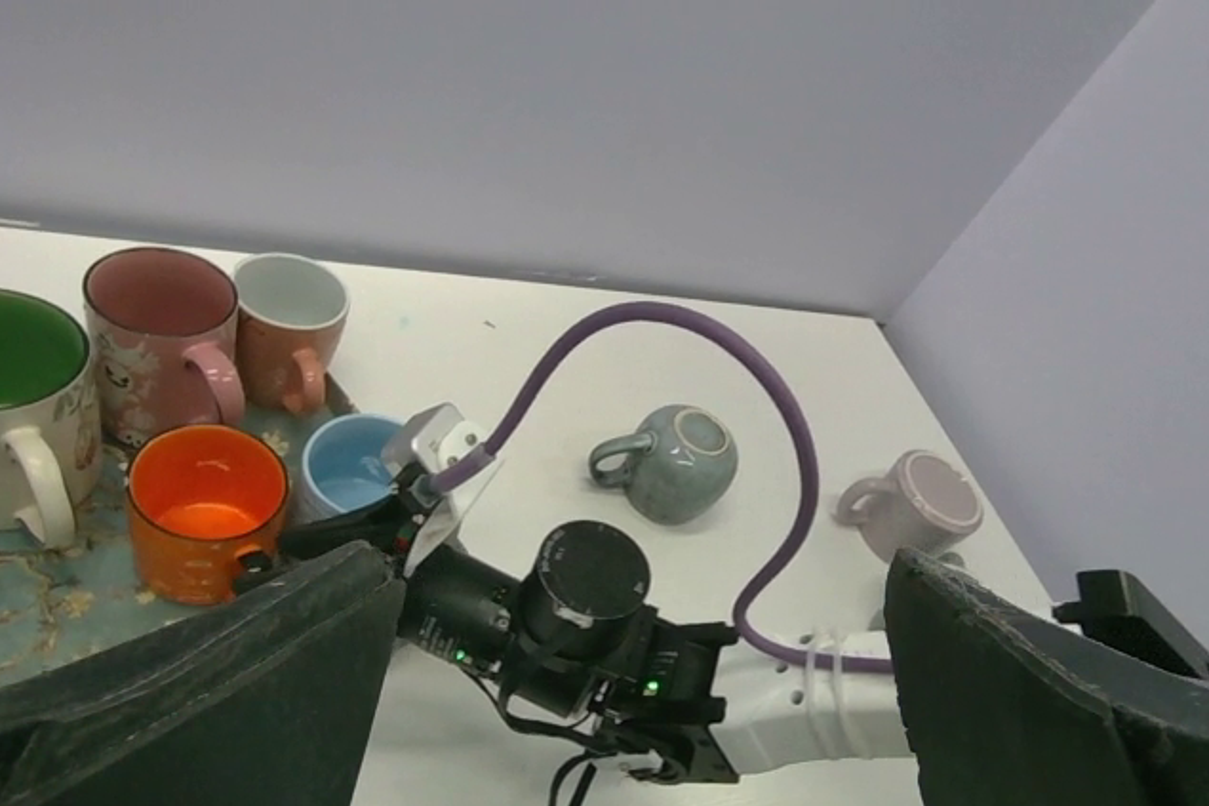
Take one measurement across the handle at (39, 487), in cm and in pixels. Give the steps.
Real size ≈ 6.8 cm
Opposite edges: (29, 427), (50, 548)
Apparent size = √((50 − 29)² + (548 − 427)²) = 123 px
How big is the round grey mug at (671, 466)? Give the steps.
Real size ≈ 10.5 cm
Opposite edges: (626, 494), (729, 431)
Apparent size = √((729 − 626)² + (494 − 431)²) = 121 px
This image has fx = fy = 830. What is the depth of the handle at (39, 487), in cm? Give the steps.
Depth = focal length × real size / apparent size = 830 × 6.8 / 123 = 45.9 cm
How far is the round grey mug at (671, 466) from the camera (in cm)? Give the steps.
Depth = focal length × real size / apparent size = 830 × 10.5 / 121 = 72.0 cm
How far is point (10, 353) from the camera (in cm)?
48.5
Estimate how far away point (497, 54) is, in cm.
68.6
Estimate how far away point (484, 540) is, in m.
0.66
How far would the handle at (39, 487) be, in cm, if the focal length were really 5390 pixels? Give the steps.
Depth = focal length × real size / apparent size = 5390 × 6.8 / 123 = 298.0 cm
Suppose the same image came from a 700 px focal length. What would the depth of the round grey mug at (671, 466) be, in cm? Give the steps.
Depth = focal length × real size / apparent size = 700 × 10.5 / 121 = 60.7 cm
